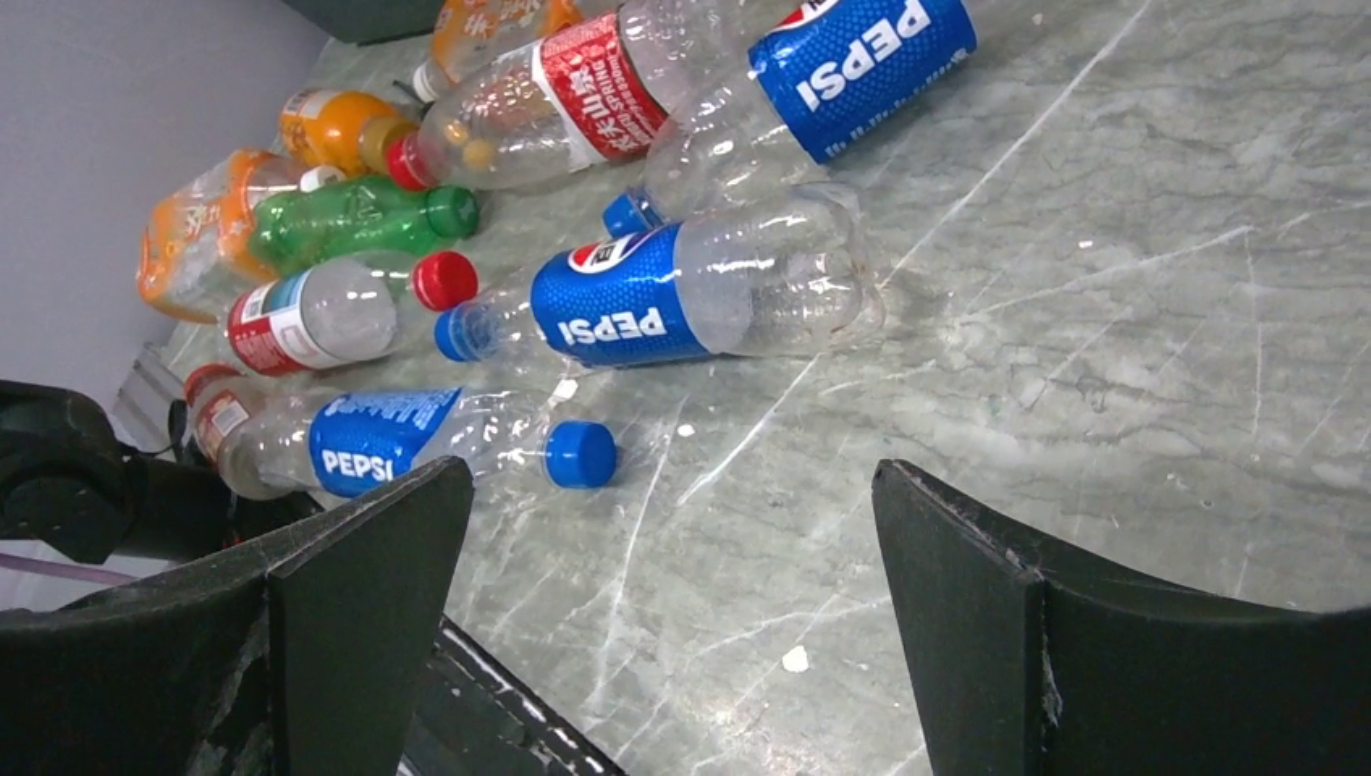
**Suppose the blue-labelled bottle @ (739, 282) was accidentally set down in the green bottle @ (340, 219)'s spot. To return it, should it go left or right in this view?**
right

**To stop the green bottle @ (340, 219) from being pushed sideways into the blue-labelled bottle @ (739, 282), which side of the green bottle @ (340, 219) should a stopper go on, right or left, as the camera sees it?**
right

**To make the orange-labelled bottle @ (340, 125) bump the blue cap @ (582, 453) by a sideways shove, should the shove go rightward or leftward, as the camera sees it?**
rightward

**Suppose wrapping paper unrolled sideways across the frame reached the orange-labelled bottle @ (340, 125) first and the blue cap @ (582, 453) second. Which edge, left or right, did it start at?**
left

